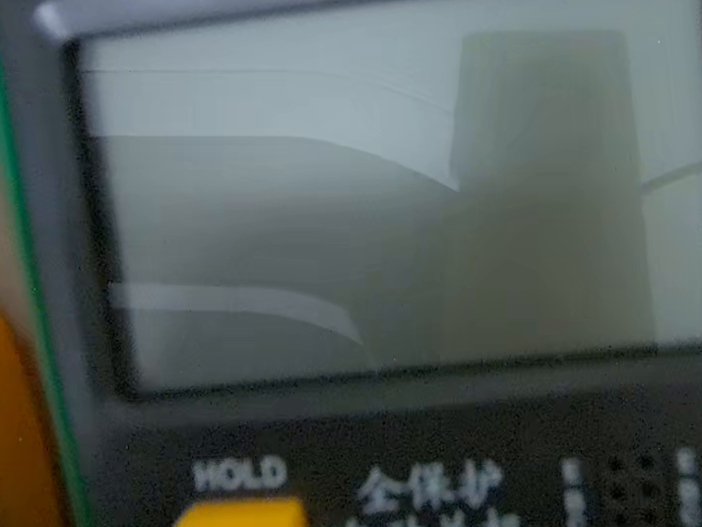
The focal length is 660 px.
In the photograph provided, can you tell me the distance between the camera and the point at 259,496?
75 mm

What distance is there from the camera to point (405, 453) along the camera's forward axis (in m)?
0.070

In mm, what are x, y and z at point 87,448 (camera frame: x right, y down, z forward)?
(-26, 17, 79)

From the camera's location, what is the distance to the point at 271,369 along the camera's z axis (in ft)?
0.240

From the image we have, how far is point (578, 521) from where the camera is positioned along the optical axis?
0.219 feet

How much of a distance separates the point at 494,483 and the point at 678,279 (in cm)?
2.6

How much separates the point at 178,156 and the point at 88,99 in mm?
10

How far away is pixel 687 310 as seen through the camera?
60 millimetres

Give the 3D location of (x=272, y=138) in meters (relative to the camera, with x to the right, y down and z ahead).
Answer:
(-0.007, -0.012, 0.069)

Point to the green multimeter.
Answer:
(412,258)

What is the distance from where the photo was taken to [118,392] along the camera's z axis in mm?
77

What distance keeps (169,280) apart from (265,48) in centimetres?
2.4

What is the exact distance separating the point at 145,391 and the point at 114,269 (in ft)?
0.040

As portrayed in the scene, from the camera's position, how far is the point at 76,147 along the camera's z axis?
0.073 metres

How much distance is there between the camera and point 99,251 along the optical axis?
75 mm
